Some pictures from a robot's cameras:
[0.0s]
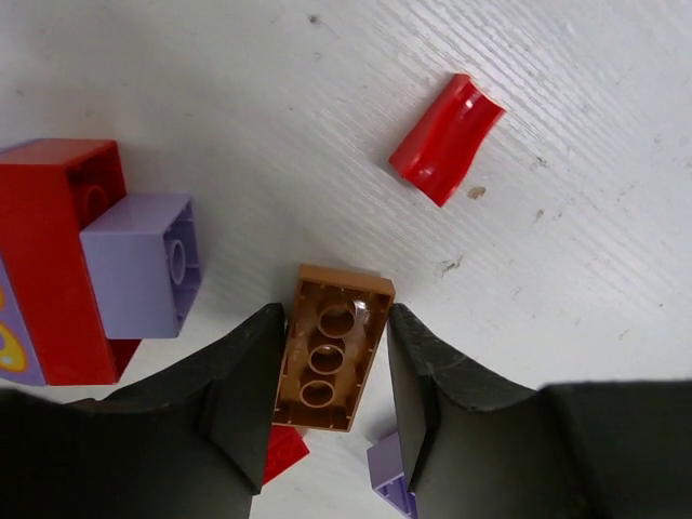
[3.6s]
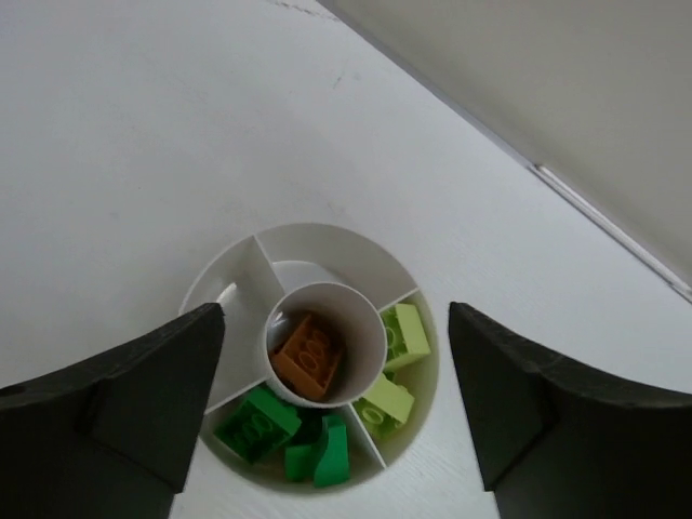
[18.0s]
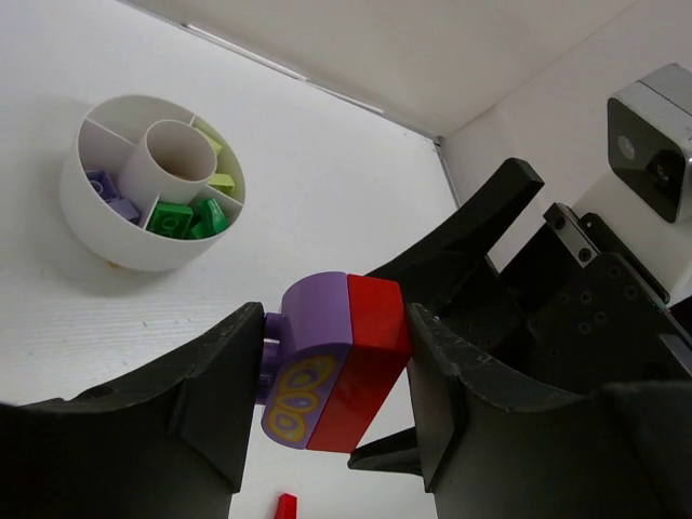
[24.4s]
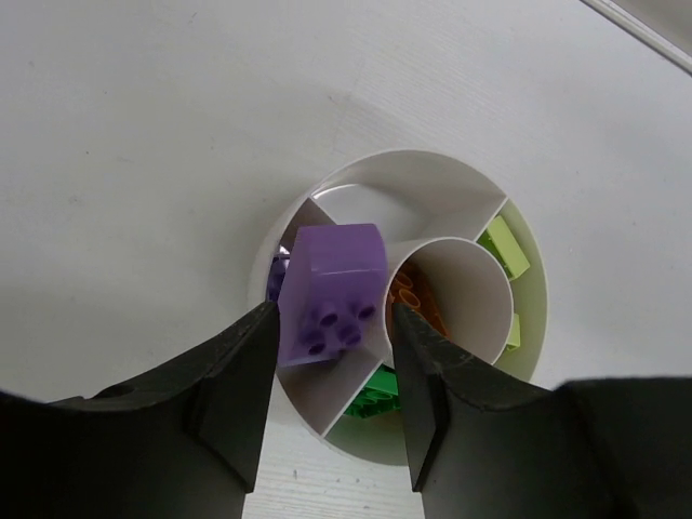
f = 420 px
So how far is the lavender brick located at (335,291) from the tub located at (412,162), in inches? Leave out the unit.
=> 3.5
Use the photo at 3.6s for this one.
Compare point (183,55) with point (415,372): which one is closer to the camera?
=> point (415,372)
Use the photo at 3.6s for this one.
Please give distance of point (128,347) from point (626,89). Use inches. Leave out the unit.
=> 16.7
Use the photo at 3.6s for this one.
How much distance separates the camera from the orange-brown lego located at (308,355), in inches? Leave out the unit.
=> 9.1
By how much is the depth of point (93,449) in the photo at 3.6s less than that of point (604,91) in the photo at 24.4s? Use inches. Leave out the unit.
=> 11.4
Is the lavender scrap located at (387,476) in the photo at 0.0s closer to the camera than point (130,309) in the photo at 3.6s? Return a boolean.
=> True
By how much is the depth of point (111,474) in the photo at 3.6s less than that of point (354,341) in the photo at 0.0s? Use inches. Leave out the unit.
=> 2.7
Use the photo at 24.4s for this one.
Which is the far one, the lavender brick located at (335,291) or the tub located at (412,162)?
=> tub
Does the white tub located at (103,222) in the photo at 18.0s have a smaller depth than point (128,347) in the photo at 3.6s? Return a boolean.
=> False
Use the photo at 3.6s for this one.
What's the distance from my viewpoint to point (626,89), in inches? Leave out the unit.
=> 14.1
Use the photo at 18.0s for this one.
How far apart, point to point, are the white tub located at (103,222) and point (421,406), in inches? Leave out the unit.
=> 12.5
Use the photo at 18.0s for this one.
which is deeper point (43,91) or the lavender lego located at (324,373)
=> point (43,91)
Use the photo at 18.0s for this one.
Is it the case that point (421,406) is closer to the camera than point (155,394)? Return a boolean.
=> False
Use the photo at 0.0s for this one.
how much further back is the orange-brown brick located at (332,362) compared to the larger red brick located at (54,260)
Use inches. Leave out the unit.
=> 2.0
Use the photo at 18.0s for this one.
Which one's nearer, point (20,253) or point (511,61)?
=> point (20,253)
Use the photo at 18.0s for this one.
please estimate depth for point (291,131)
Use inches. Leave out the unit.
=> 25.8
